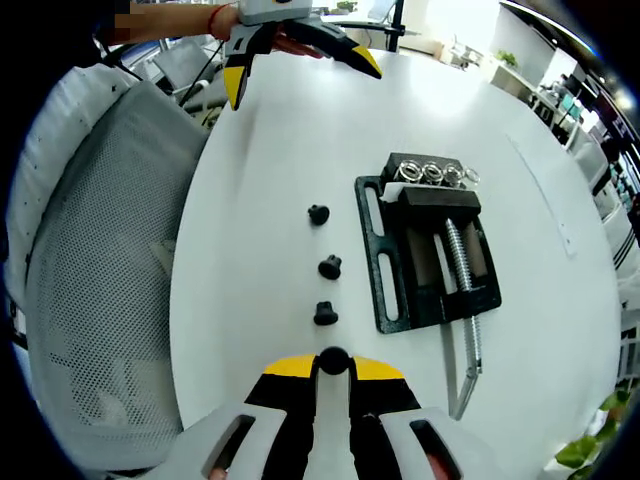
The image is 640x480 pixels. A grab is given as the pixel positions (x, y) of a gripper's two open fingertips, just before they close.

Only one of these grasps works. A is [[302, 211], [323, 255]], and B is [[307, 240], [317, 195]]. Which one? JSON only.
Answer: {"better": "B", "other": "slips"}

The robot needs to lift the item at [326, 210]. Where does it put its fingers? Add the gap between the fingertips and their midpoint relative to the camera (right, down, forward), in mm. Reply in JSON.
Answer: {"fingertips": [[311, 234], [323, 201]], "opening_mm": 37, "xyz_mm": [-11, -35, 190]}

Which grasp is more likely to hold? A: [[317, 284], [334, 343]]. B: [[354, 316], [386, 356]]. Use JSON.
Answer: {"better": "A", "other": "misses"}

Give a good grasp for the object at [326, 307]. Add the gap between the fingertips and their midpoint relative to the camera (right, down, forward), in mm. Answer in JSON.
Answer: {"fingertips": [[300, 313], [350, 312]], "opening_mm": 39, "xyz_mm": [-3, 45, 162]}

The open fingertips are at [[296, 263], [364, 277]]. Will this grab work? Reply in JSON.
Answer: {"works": true}

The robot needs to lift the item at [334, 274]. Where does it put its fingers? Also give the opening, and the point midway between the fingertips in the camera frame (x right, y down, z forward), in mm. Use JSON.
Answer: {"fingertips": [[306, 267], [353, 270]], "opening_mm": 39, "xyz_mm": [0, 10, 174]}

